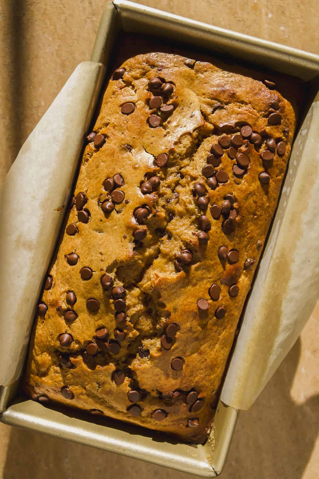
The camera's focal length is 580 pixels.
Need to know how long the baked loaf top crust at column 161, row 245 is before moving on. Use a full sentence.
At its longest, the baked loaf top crust at column 161, row 245 measures roughly 21.0 centimeters.
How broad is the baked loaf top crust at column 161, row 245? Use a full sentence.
Edge to edge, the baked loaf top crust at column 161, row 245 spans 11.3 centimeters.
